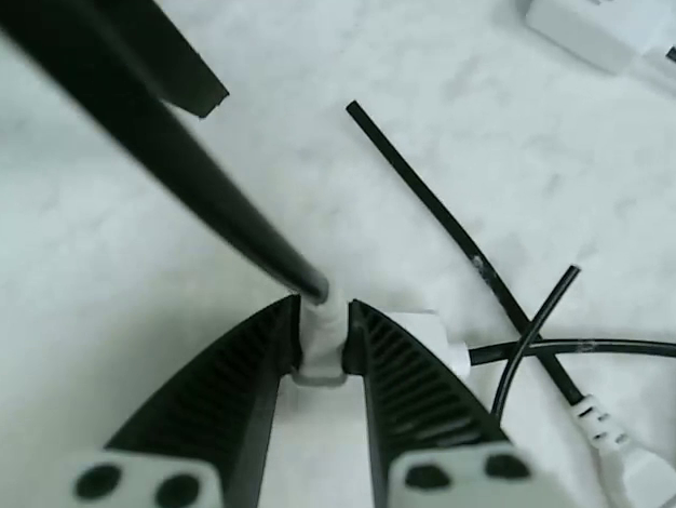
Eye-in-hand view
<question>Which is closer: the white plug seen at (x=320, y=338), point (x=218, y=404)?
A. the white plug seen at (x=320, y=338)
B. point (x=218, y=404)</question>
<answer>B.</answer>
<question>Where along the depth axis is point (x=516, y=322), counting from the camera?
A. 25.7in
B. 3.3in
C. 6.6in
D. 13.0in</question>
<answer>C.</answer>
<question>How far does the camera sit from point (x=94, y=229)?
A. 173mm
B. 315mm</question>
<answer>A.</answer>
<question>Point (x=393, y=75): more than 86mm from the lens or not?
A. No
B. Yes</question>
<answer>B.</answer>
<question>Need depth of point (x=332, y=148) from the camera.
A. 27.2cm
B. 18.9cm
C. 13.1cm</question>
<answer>B.</answer>
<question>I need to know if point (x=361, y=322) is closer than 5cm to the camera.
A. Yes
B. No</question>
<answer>B.</answer>
